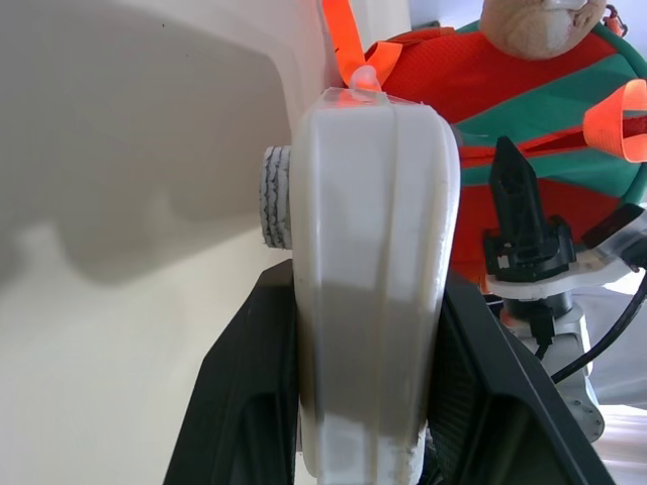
By my estimate, the box seen at <368, 272> is 6.3 cm from the camera.
Looking through the camera, pixel <314, 176> is about 6.2 cm away.
The camera is separated from pixel <240, 347> by 6.1 cm.
Pixel <240, 347> and the box seen at <368, 272> sit about 2.3 cm from each other.
The camera sees pixel <301, 144> at a depth of 6.3 cm.
Along the camera's viewing axis, pixel <340, 162> is 6.2 cm out.
The camera sees pixel <302, 396> at a depth of 7.3 cm.
Measured from the camera, pixel <443, 437> is 6.7 cm away.
